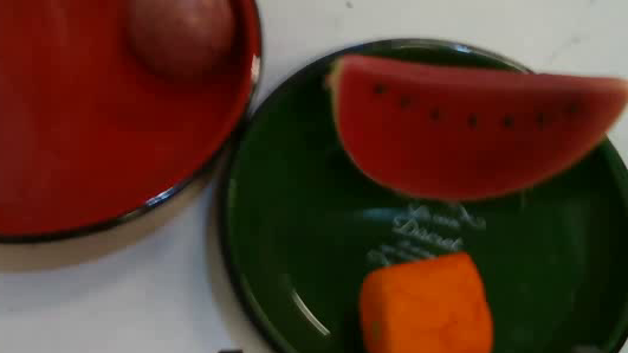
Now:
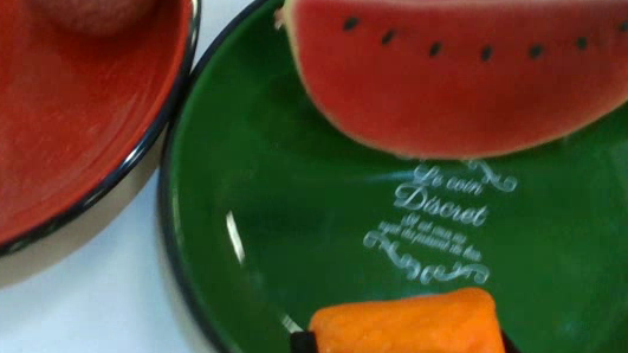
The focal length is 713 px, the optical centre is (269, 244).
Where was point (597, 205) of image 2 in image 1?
[545, 246]
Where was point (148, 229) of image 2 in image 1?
[201, 229]
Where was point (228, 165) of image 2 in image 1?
[269, 187]
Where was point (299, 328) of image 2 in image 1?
[313, 316]
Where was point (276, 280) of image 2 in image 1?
[299, 277]
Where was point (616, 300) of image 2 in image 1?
[554, 317]
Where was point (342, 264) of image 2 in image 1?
[350, 270]
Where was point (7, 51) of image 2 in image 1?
[103, 85]
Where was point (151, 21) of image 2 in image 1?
[220, 75]
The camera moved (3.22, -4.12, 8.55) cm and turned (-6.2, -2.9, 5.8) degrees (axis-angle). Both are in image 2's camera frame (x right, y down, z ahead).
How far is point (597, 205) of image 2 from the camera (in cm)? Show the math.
In image 1: (545, 246)
Lens distortion: small
Corrected for the turn = (545, 246) rotated by (6.2, 2.9, -5.8) degrees = (584, 137)
Shift in y = 137 - 205 = -68 px
Pixels from centre = 137 - 244 = -107 px
Depth = (focal length * move down - pixels from centre * move ahead) / shift = (713 * (-4.12) - (-107) * 8.55) / (-68) = (-2937.56 - (-914.85)) / (-68) = -2022.71 / (-68) = 29.7 cm
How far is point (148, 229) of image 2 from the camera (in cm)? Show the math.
In image 1: (201, 229)
Lens distortion: small
Corrected for the turn = (201, 229) rotated by (6.2, 2.9, -5.8) degrees = (232, 157)
Shift in x = 232 - 148 = 84 px
Pixels from centre = 232 - 269 = -37 px
Depth = (focal length * move right - pixels from centre * move ahead) / shift = (713 * 3.22 - (-37) * 8.55) / 84 = (2295.86 - (-316.35)) / 84 = 2612.21 / 84 = 31.1 cm
